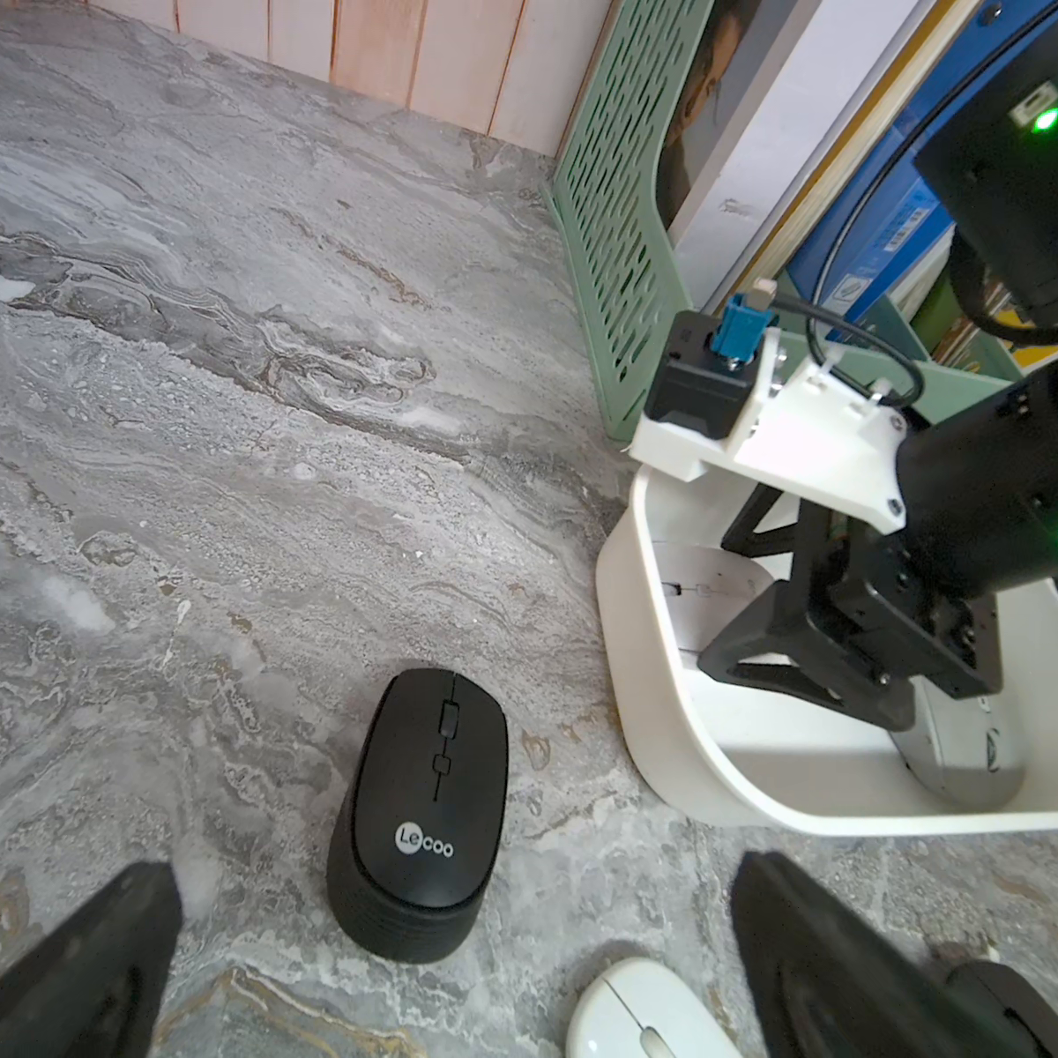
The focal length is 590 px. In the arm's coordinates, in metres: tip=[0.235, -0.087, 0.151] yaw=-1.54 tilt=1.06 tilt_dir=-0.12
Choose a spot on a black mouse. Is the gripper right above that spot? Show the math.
Black mouse: pixel (413, 846)
Spot straight below the gripper: (361, 913)
Error right in the image ~ 0.016 m
Error up in the image ~ 0.018 m
Image right, in the arm's axes = (cos(yaw), sin(yaw)) = (cos(-1.54), sin(-1.54)) = (0.031, -1.000)
Image up, in the arm's axes = (-sin(yaw), cos(yaw)) = (1.000, 0.031)
Move = error right * image right + error up * image up = 0.016 * (0.031, -1.000) + 0.018 * (1.000, 0.031) = (0.018, -0.015) m
Goal = tip + move = (0.235, -0.087) + (0.018, -0.015) = (0.253, -0.102) m
Length of the move = sqrt(0.018**2 + (-0.015)**2) = 0.023 m
Lined up (within 0.02 m)? 0.023 >= 0.02, so no
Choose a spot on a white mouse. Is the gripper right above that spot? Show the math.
White mouse: pixel (643, 1016)
Spot straight below the gripper: (361, 913)
Error right in the image ~ 0.100 m
Error up in the image ~ -0.028 m
Image right, in the arm's axes = (cos(yaw), sin(yaw)) = (cos(-1.54), sin(-1.54)) = (0.031, -1.000)
Image up, in the arm's axes = (-sin(yaw), cos(yaw)) = (1.000, 0.031)
Move = error right * image right + error up * image up = 0.100 * (0.031, -1.000) + (-0.028) * (1.000, 0.031) = (-0.025, -0.101) m
Goal = tip + move = (0.235, -0.087) + (-0.025, -0.101) = (0.210, -0.188) m
Length of the move = sqrt((-0.025)**2 + (-0.101)**2) = 0.104 m
Lined up (within 0.02 m)? 0.104 >= 0.02, so no
